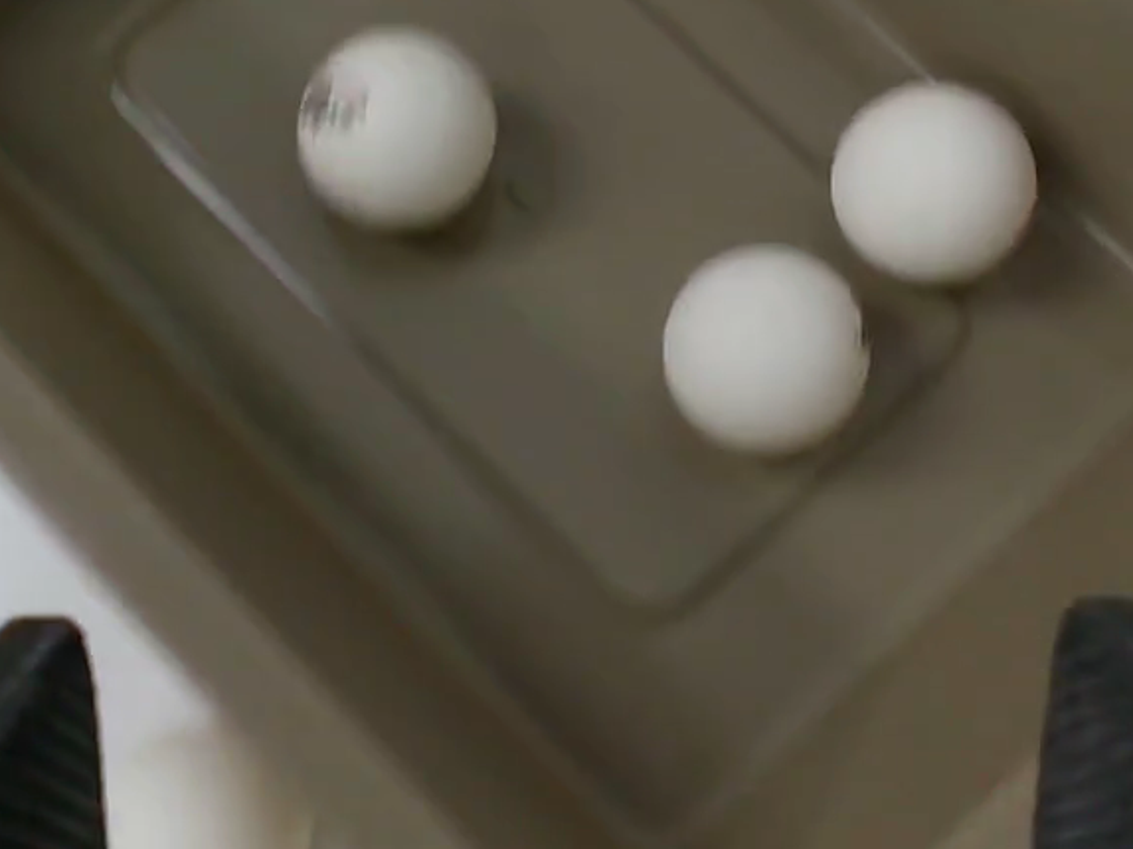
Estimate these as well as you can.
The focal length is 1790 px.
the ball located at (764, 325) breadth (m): 0.040
